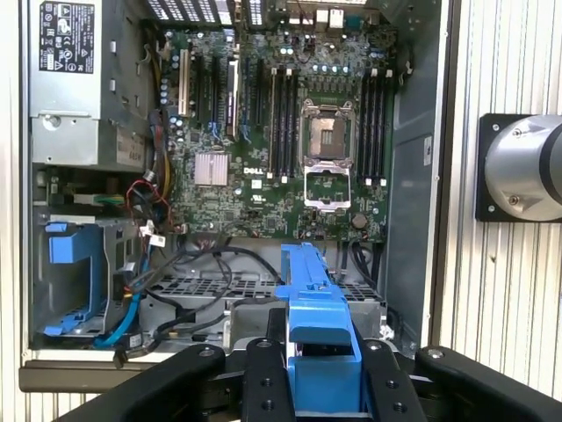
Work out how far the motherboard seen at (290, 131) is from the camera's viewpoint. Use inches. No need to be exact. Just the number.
19
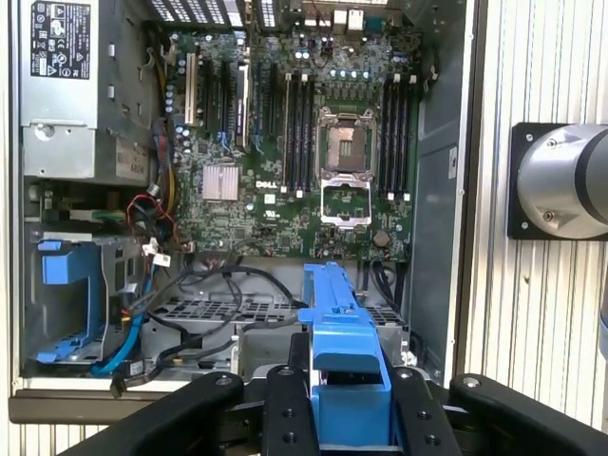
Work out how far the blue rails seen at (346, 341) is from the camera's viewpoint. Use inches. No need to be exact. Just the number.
4
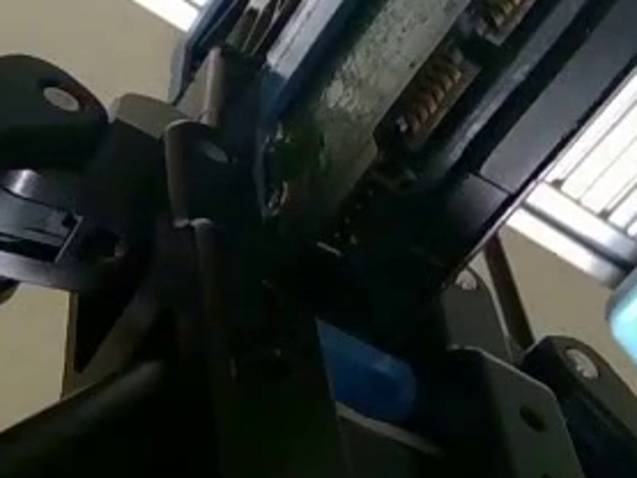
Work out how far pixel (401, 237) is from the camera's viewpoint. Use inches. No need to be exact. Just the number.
5
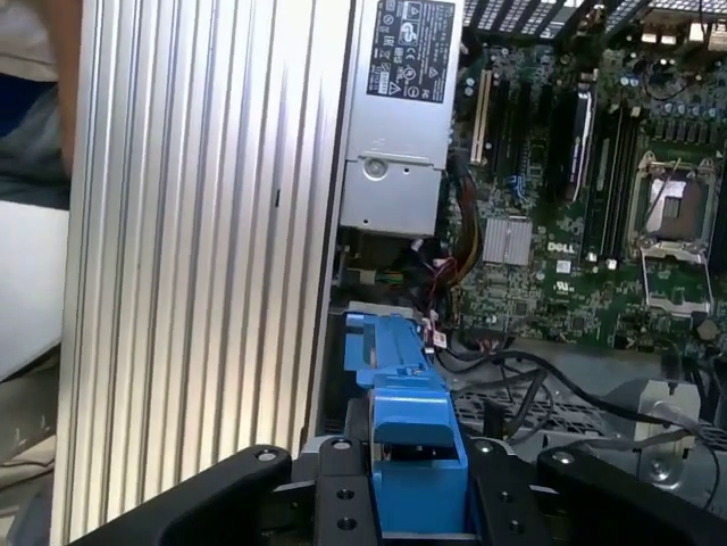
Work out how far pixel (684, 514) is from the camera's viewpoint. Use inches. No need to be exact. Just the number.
4
